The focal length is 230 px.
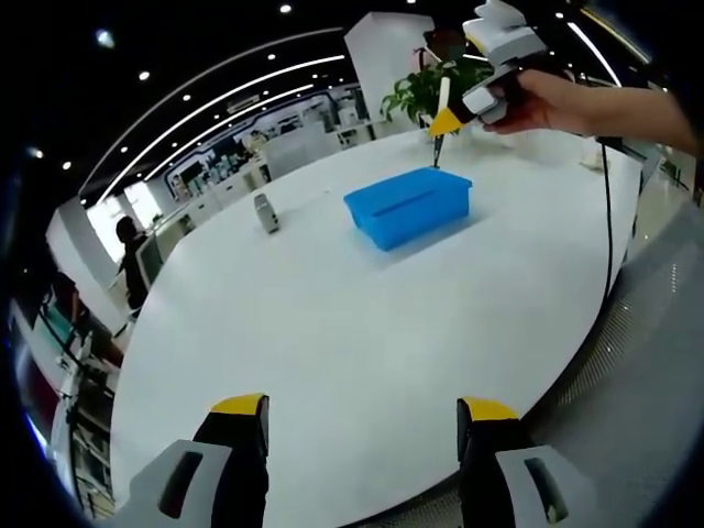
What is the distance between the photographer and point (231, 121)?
3.66 meters

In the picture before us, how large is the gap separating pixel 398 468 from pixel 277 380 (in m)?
0.14

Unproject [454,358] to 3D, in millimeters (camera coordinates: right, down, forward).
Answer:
(76, 61, 178)

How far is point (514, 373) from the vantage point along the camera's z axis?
14.9cm

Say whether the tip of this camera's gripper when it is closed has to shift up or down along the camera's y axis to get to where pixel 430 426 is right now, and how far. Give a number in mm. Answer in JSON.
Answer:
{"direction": "down", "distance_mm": 46}

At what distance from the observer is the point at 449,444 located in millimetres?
129

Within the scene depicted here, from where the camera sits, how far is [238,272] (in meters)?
0.39

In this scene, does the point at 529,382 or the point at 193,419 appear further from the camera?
the point at 193,419

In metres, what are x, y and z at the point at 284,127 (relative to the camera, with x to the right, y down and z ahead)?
(-1.839, -3.647, 4.177)

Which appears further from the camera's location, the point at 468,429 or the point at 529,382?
the point at 529,382

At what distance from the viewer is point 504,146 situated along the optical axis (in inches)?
22.44

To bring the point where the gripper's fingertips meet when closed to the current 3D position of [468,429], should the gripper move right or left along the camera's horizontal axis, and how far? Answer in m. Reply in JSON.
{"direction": "right", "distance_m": 0.039}

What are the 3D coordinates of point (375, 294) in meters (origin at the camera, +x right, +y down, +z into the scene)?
(0.013, 0.010, 0.257)

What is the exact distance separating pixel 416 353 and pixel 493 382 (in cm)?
7.2

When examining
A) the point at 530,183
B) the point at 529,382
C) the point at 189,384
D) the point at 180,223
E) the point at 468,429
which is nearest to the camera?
the point at 468,429

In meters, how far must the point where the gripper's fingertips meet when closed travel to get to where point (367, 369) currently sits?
0.08

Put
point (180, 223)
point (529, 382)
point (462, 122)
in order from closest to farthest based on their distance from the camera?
point (529, 382) → point (462, 122) → point (180, 223)

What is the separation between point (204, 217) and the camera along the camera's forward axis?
2.12m

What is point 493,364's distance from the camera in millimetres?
162

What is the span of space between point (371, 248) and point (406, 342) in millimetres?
161

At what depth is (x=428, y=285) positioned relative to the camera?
0.802 ft

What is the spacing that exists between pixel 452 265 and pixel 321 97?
5746mm

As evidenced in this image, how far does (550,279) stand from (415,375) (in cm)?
18.4

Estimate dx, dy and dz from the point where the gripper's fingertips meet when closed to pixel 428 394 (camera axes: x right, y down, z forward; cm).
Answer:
(4.7, 2.7, 4.8)

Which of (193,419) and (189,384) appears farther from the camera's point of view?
(189,384)

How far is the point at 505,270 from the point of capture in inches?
8.95

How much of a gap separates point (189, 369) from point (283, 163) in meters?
1.55
